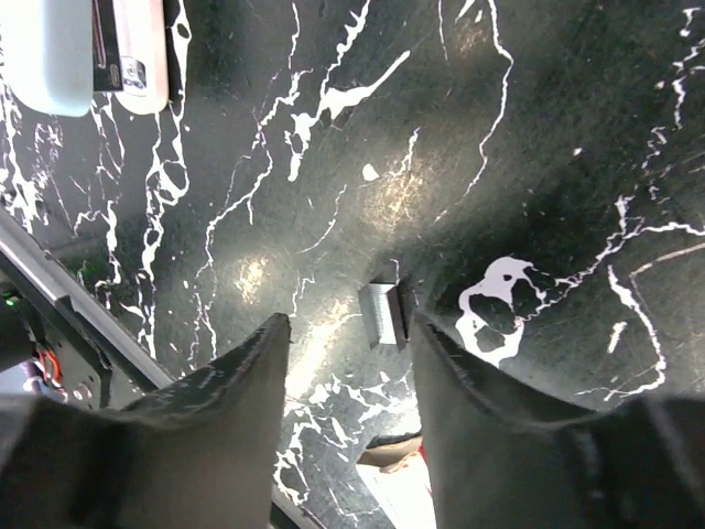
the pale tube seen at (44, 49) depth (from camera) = 6 in.
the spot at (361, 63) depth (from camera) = 5 in.
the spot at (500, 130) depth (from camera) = 5 in.
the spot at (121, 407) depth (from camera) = 13 in.
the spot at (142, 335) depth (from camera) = 11 in.
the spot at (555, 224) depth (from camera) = 5 in.
